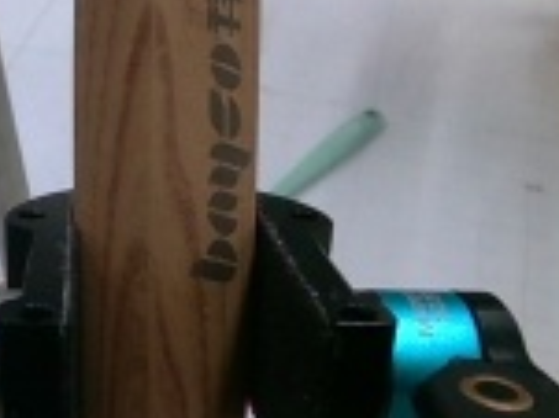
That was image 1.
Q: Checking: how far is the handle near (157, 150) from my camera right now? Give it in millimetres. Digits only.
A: 88
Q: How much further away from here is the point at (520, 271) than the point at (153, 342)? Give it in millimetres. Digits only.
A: 390
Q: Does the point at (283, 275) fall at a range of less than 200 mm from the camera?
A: Yes
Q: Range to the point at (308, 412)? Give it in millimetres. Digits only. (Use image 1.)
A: 81
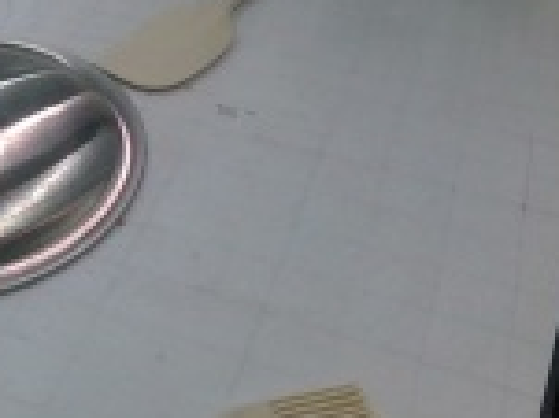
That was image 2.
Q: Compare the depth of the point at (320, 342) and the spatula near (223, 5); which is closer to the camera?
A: point at (320, 342)
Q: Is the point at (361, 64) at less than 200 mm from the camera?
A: No
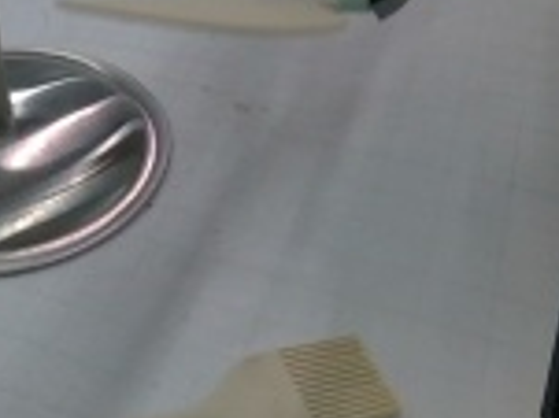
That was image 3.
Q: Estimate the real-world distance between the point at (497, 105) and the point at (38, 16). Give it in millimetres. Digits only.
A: 224
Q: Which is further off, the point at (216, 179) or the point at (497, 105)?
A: point at (497, 105)
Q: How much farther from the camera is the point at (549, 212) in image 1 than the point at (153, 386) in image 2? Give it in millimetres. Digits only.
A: 281
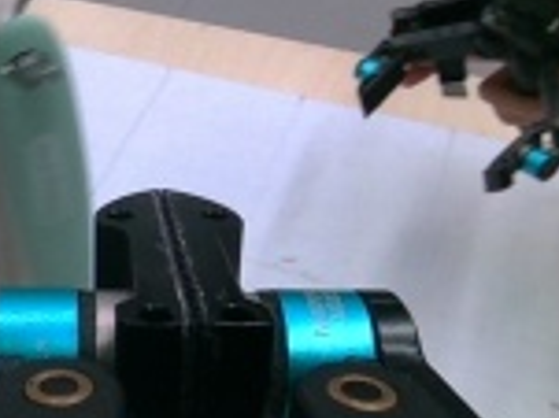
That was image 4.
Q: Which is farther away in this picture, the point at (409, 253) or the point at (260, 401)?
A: point at (409, 253)
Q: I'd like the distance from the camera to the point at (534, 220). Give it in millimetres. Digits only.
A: 658
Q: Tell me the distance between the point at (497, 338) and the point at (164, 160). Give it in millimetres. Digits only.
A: 279
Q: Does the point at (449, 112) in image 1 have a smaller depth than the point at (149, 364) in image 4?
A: No
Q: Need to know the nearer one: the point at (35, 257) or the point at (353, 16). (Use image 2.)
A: point at (35, 257)
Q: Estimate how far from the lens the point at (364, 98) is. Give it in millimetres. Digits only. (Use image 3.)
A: 374
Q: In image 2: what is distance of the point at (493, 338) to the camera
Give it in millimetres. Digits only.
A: 262
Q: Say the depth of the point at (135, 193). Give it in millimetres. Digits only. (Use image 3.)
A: 311
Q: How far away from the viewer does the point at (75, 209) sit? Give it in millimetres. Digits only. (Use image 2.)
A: 269
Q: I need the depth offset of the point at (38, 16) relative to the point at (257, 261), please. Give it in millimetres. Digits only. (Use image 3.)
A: 108
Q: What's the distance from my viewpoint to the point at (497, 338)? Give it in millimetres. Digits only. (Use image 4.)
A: 578
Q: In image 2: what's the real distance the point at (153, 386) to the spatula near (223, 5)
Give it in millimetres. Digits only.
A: 207
